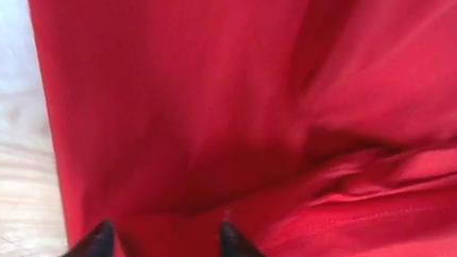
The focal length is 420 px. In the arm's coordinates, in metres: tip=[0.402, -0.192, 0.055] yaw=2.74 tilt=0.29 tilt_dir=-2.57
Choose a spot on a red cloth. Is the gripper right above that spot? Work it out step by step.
Red cloth: at (285, 75)
Spot straight below the gripper: (154, 184)
Gap right in the picture: about 0.051 m
Gap up in the picture: about 0.042 m
Picture right, in the arm's axes = (cos(yaw), sin(yaw)) = (cos(2.74), sin(2.74)) = (-0.920, 0.391)
Picture up, in the arm's axes = (-sin(yaw), cos(yaw)) = (-0.391, -0.920)
Move = gap right * picture right + gap up * picture up = 0.051 * (-0.920, 0.391) + 0.042 * (-0.391, -0.920) = (-0.063, -0.019) m
Goal = tip + move = (0.402, -0.192) + (-0.063, -0.019) = (0.339, -0.211) m
Length of the move = sqrt((-0.063)^2 + (-0.019)^2) = 0.066 m
Lined up (within 0.02 m)? 0.066 >= 0.02, so no
